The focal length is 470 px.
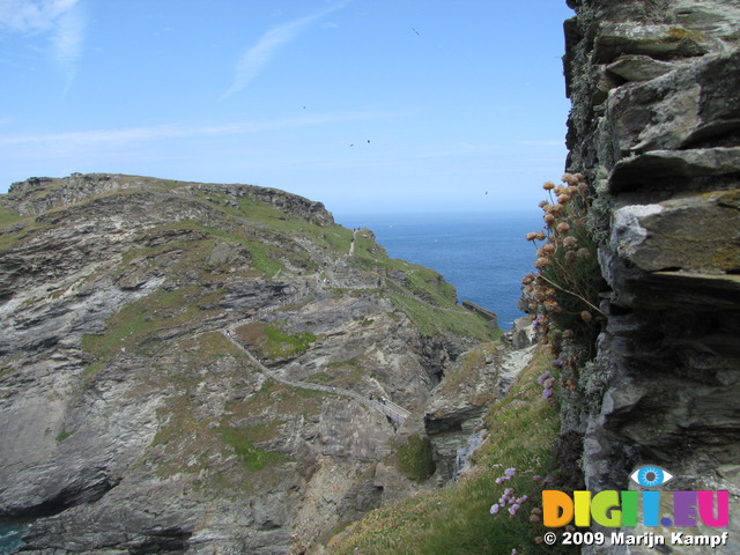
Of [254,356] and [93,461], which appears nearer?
[93,461]

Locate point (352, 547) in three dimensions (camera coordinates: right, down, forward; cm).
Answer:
(-49, 738, 1275)

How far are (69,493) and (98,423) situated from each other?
21.8 feet

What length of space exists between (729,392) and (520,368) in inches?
768

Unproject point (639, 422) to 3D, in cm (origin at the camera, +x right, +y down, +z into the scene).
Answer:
(311, 167, 537)

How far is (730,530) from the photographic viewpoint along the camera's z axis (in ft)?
15.0

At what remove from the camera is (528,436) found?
1137cm

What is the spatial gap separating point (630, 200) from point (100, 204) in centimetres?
8519

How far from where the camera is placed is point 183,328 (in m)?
58.1

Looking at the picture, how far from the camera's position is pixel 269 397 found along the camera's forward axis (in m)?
49.3

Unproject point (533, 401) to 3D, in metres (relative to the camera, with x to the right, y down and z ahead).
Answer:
(4.93, 3.74, 14.05)

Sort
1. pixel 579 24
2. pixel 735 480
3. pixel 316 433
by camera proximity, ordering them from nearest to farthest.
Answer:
1. pixel 735 480
2. pixel 579 24
3. pixel 316 433

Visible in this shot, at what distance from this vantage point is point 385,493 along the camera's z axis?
26.2m

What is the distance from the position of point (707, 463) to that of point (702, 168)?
10.5 feet

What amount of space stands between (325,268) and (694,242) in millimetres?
73328

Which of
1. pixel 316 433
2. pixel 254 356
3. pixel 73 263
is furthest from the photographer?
pixel 73 263

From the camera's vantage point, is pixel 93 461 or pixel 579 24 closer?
pixel 579 24

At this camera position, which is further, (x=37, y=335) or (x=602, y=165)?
(x=37, y=335)

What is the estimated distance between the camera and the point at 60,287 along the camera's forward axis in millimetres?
64812

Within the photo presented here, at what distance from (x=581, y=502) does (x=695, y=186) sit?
14.1ft

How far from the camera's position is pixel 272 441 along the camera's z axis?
4438cm

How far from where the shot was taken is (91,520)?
40.7 metres

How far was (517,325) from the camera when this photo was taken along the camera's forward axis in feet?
98.4
